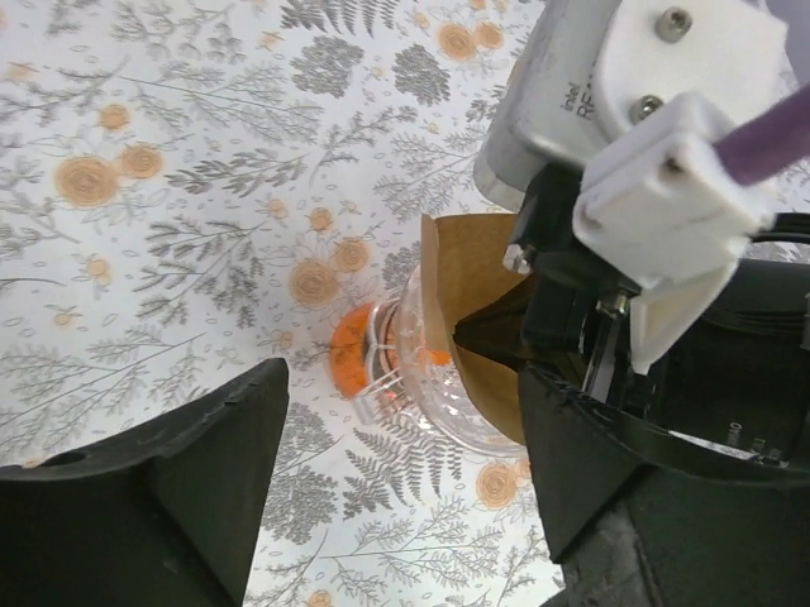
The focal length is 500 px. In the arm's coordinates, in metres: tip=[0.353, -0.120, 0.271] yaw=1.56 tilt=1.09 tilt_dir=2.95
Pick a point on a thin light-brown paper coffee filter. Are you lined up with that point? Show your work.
Thin light-brown paper coffee filter: pixel (465, 277)
Where the gripper would land if lowered vertically: (293, 390)
Offset right in the image: about 0.034 m
Offset up in the image: about 0.038 m
Image right, in the arm's axes = (cos(yaw), sin(yaw)) = (cos(1.56), sin(1.56)) = (0.011, 1.000)
Image up, in the arm's axes = (-sin(yaw), cos(yaw)) = (-1.000, 0.011)
Move = offset right * image right + offset up * image up = 0.034 * (0.011, 1.000) + 0.038 * (-1.000, 0.011) = (-0.038, 0.034) m
New position = tip + move = (0.353, -0.120) + (-0.038, 0.034) = (0.315, -0.086) m
Distance to move = sqrt((-0.038)^2 + 0.034^2) = 0.051 m
Lined up (within 0.02 m)? 0.051 >= 0.02, so no
